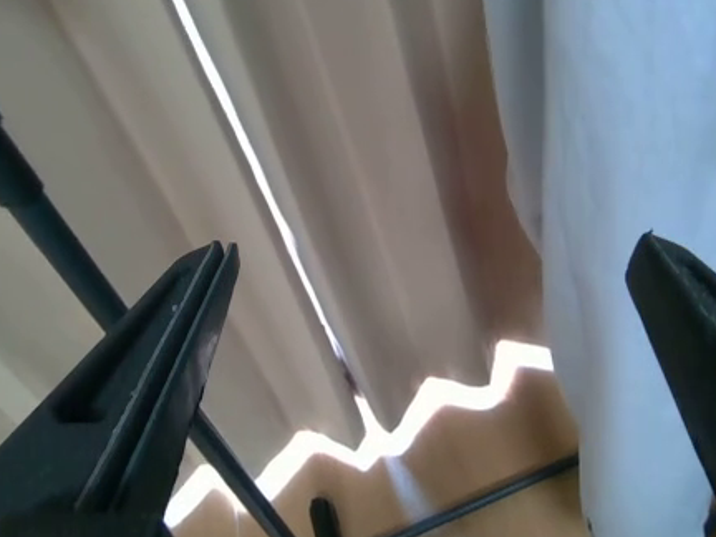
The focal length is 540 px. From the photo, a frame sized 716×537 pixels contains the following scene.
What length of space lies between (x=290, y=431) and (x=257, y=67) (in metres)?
0.580

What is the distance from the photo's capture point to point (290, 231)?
64.0 cm

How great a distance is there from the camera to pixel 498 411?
912 mm

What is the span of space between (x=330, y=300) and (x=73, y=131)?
1.127 ft

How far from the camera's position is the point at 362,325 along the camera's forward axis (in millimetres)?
755

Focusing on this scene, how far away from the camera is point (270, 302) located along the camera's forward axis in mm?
700

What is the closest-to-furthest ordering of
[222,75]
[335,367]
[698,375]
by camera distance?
1. [698,375]
2. [222,75]
3. [335,367]

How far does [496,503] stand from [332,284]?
43.5cm

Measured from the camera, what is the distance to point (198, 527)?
36.19 inches

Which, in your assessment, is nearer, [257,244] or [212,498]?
[257,244]

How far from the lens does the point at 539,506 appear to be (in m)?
0.787

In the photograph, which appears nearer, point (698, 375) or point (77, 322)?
point (698, 375)

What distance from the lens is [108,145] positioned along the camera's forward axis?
54.8 cm

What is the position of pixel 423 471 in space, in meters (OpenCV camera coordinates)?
(0.107, 0.333, 0.874)

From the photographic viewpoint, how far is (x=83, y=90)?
20.16 inches

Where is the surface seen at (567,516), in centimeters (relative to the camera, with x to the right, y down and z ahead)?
(30.8, 36.5, 76.6)

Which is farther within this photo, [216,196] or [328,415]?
[328,415]

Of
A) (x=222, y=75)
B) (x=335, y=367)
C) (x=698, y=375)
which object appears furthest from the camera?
(x=335, y=367)

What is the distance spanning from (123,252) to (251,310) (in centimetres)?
16.5

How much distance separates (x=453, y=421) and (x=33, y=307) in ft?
2.120

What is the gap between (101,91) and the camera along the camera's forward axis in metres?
0.514

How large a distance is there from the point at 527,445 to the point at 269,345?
450 millimetres

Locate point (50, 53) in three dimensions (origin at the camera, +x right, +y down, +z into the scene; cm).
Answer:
(-26.9, -18.8, 49.0)
